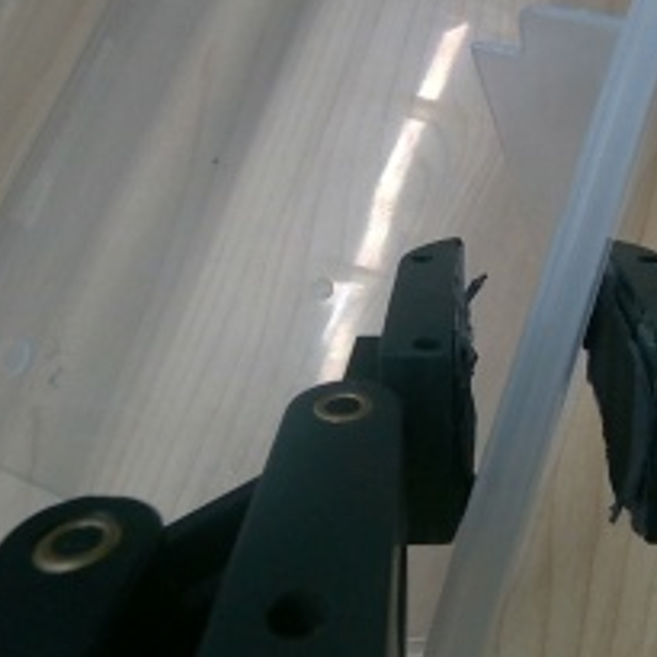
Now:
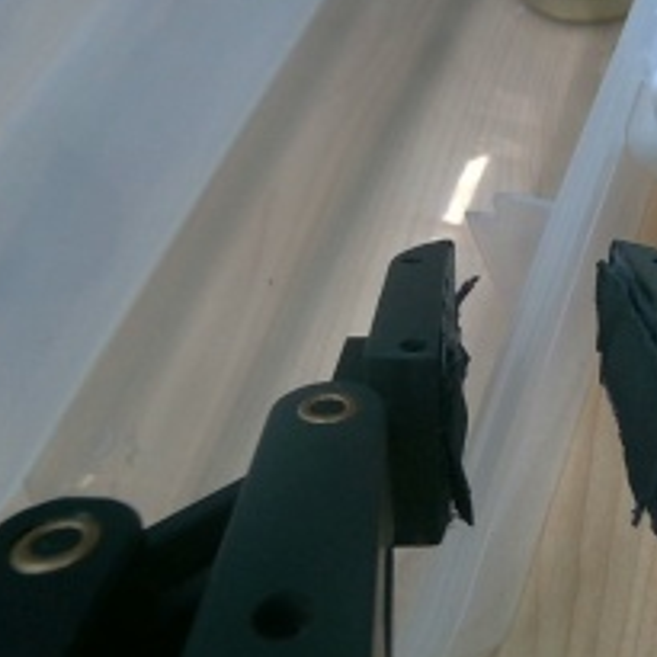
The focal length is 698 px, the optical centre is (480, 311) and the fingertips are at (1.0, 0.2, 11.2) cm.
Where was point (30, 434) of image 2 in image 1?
out of view
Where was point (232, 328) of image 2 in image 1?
[167, 217]
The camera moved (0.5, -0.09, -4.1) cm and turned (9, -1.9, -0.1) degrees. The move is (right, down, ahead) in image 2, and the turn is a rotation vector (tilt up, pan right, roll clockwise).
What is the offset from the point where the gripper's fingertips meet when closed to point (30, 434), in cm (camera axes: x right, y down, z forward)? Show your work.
In image 1: out of view, so can't triangulate
Estimated depth ≈ 23.8 cm
Right of the camera ≈ -15.5 cm
Down from the camera ≈ 4.2 cm
From the fingertips = (right, down, depth) - fingertips = (-15.5, 4.2, 23.8) - (1.0, 0.2, 11.2) = (-16.5, 4.0, 12.6) cm
Would closing now pinch that exact spot? no
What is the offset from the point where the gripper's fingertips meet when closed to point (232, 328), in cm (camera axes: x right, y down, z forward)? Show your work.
In image 1: (167, 217)
Lens distortion: small
Without the rotation = (167, 217) rotated by (-9, 1.9, 0.1) degrees = (197, 327)
Shift in x = 197 - 232 = -35 px
Pixels from centre = 197 - 480 = -283 px
Depth = (focal length * move right - pixels from centre * move ahead) / shift = (698 * 0.5 - (-283) * (-4.1)) / (-35) = (349 - 1160.3) / (-35) = -811.3 / (-35) = 23.2 cm
Right of the camera = (x - centre x) * depth / focal length = (232 - 480) * 23.2 / 698 = -8.2 cm
Down from the camera = (y - centre y) * depth / focal length = (328 - 311) * 23.2 / 698 = 0.6 cm
From the fingertips = (right, down, depth) - fingertips = (-8.2, 0.6, 23.2) - (1.0, 0.2, 11.2) = (-9.2, 0.4, 12.0) cm
Would closing now pinch that exact spot? no
